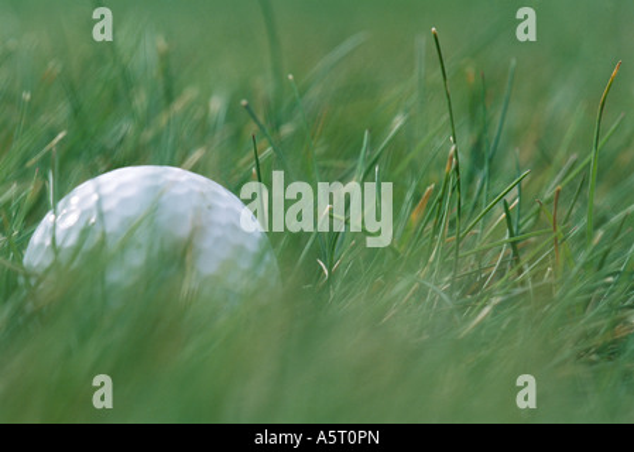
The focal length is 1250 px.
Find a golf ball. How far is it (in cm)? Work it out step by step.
Position in the image: (154, 232)
Edge pixels: (41, 223), (267, 240)
Size in pixels = sqrt((267 - 41)^2 + (240 - 223)^2) = 227 px
True size: about 3.8 cm
Depth = focal length * true size / size in pixels = 1250 * 3.8 / 227 = 20.9 cm
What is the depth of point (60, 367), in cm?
18.4
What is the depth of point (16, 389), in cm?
18.3
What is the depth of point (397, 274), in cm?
21.6
